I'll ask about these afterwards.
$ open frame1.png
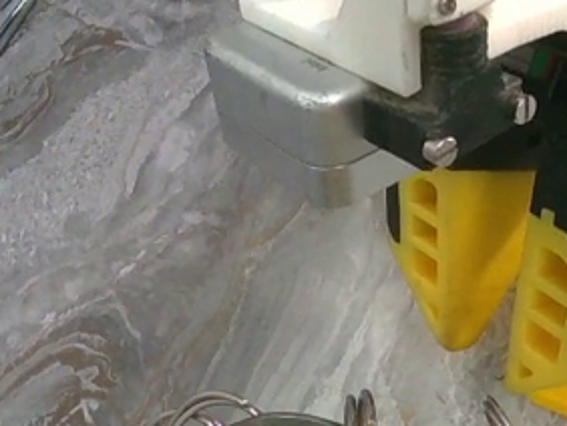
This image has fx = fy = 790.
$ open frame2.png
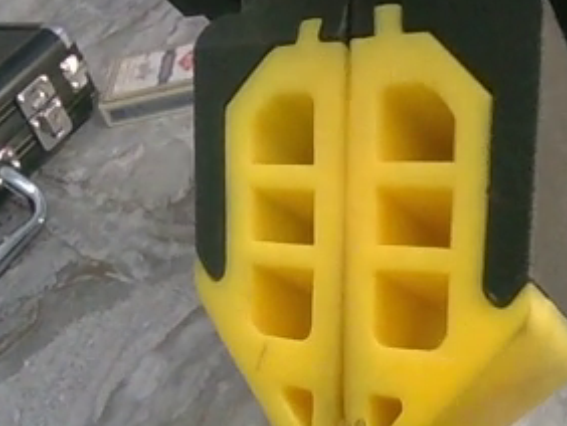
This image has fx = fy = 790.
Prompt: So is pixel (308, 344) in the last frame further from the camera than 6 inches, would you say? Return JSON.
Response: {"result": false}

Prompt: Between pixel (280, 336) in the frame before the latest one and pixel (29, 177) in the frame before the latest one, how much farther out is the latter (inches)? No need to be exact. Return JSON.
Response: {"result_in": 3}

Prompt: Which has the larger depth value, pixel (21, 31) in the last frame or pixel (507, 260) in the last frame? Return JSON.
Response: {"result": "pixel (21, 31) in the last frame"}

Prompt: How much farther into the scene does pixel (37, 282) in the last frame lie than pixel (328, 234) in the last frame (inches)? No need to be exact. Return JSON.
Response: {"result_in": 12}

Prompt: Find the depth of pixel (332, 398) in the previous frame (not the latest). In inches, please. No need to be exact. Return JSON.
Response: {"result_in": 10}

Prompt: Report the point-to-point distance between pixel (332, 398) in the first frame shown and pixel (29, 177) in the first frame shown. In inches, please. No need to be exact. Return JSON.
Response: {"result_in": 7}

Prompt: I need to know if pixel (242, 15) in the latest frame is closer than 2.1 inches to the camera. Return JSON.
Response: {"result": false}

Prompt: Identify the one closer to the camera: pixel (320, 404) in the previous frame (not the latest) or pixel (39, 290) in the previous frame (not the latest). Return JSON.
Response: {"result": "pixel (320, 404) in the previous frame (not the latest)"}

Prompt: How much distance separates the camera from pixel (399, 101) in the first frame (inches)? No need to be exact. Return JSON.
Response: {"result_in": 5}

